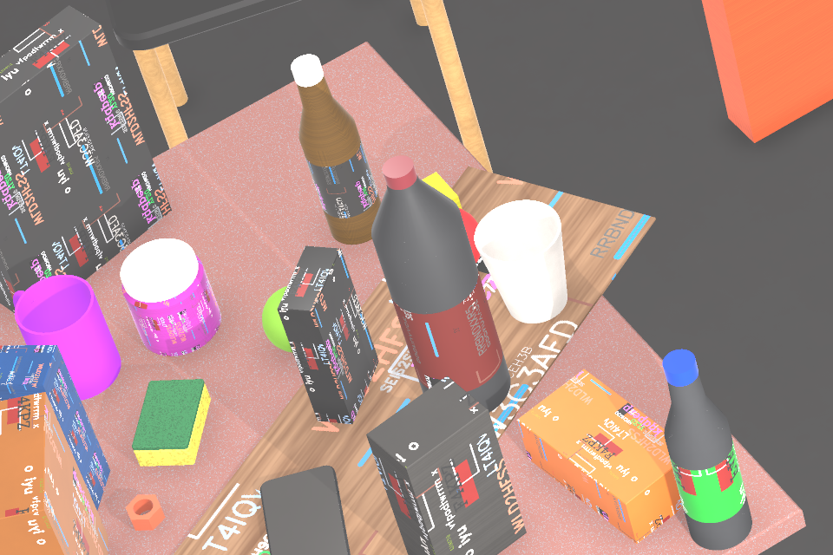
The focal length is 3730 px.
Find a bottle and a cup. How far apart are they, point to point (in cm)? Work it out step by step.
Bottle: at (437, 287), depth ~ 354.6 cm
Cup: at (525, 258), depth ~ 377.0 cm
Difference in the image plane ~ 9.4 cm
Depth difference = 377.0 - 354.6 = 22.4 cm
Distance = sqrt(difference in the image plane**2 + depth difference**2) = sqrt(9.4**2 + 22.4**2) = 24.3 cm
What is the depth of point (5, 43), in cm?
562.7
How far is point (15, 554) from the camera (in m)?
3.460
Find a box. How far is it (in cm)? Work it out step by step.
Position in the image: (447, 475)
Edges: (387, 495), (501, 455)
Size in the image = sqrt((501 - 387)**2 + (495 - 455)**2) = 121 px
Actual size ~ 11.5 cm
Distance from the camera = focal length * actual size / size in the image = 3730 * 11.5 / 121 = 354.5 cm
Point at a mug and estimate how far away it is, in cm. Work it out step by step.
Position in the image: (70, 329)
Edges: (43, 279), (93, 395)
Size in the image = sqrt((93 - 43)**2 + (395 - 279)**2) = 126 px
Actual size ~ 13.0 cm
Distance from the camera = focal length * actual size / size in the image = 3730 * 13.0 / 126 = 384.8 cm
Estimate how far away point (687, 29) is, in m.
5.307
